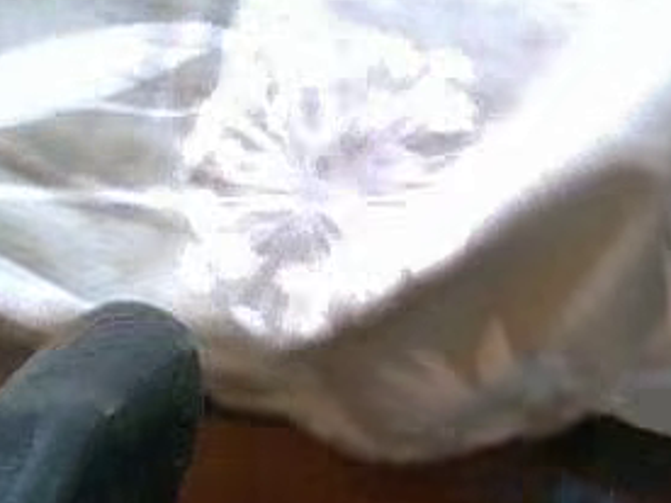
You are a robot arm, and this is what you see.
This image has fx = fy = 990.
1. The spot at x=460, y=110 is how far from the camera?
24.8cm
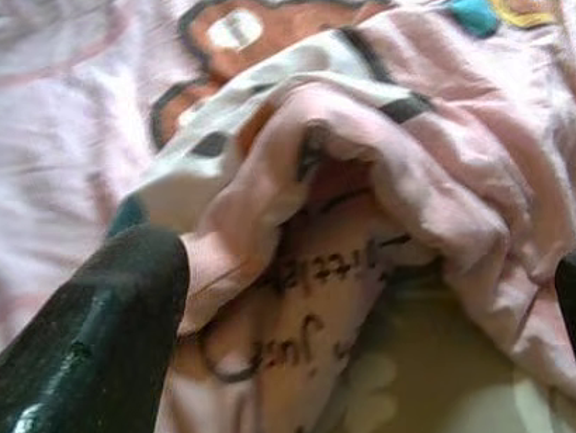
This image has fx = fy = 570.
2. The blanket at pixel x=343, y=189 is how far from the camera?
24.8cm
